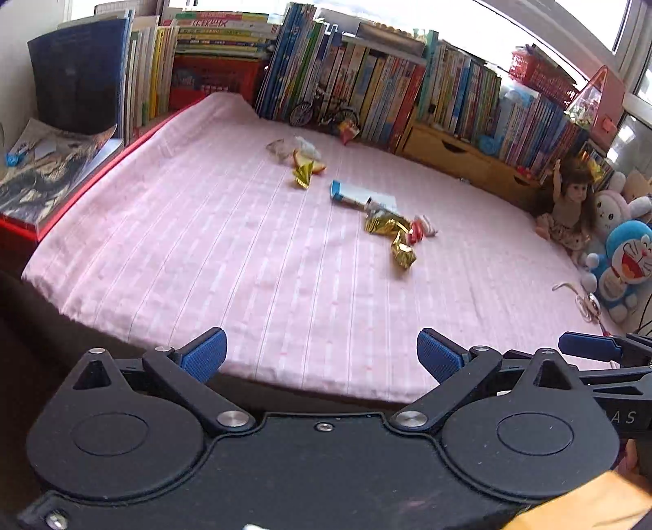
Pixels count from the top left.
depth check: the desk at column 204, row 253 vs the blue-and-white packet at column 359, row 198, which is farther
The blue-and-white packet.
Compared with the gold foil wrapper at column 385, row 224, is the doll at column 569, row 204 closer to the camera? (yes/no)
No.
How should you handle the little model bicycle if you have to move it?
Grip it gently by its frame and lift it slowly, so the thin wheels and handlebars don't bend.
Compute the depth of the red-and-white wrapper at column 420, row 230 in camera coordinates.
~47 centimeters.
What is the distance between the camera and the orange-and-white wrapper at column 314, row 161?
~53 centimeters.
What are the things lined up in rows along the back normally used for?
Reading
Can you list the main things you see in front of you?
I see rows of books, crumpled wrappers on a pink striped cloth, a small model bicycle, a doll and some soft toys.
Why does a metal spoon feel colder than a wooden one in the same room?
Metal conducts heat away from your hand faster than wood does, so it feels colder at the same temperature.
